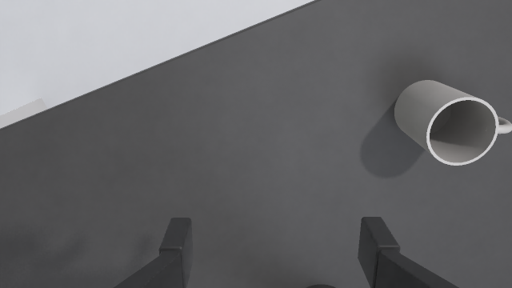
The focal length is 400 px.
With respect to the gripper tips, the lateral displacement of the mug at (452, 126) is 23.9cm right.
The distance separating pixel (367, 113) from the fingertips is 37.4cm.
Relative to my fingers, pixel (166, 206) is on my left.
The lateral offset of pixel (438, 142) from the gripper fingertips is 21.7cm right.
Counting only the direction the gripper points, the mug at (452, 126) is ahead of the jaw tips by 32.7cm.
